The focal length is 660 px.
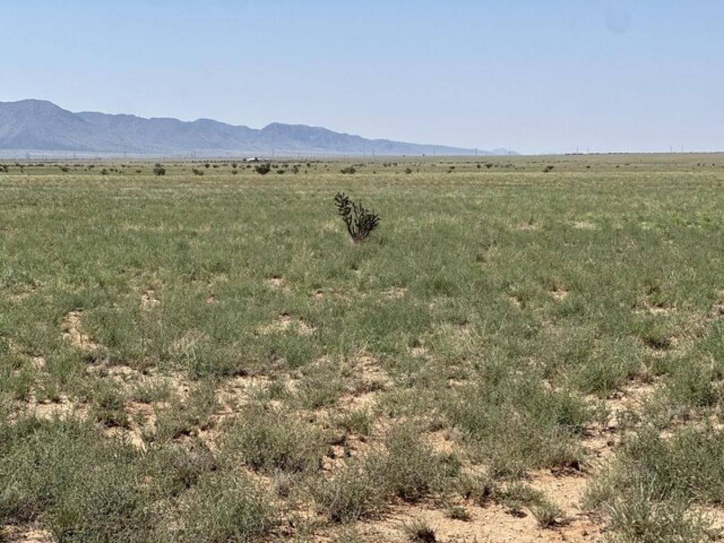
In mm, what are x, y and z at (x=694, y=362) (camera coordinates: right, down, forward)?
(3664, 1007, 7238)

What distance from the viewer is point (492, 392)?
638cm

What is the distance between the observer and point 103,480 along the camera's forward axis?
4348mm

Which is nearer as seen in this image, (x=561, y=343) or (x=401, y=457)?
(x=401, y=457)

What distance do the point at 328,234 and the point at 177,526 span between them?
52.2ft

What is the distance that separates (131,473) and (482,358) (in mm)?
4295

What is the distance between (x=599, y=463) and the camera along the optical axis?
5.04 meters

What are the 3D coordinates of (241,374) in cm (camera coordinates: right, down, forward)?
(-136, 116, 739)

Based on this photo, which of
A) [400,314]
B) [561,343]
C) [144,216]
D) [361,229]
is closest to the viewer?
[561,343]

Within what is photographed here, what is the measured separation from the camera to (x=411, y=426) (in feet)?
18.0

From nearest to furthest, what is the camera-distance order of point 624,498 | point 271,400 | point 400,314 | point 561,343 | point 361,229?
point 624,498
point 271,400
point 561,343
point 400,314
point 361,229

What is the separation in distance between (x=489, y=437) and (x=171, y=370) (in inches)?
149

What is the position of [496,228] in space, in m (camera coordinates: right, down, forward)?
(4.35, -1.37, 21.19)

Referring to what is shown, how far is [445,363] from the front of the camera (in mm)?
7672

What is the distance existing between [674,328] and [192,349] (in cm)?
630

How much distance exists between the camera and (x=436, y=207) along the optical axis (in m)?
30.4

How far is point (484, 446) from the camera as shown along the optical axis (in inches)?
204

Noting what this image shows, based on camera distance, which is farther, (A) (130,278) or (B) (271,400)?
(A) (130,278)

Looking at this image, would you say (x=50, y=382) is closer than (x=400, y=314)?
Yes

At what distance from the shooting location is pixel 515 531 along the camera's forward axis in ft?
13.7

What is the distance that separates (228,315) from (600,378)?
506 cm

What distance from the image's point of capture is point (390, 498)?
4.57m

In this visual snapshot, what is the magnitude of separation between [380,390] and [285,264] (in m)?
7.91
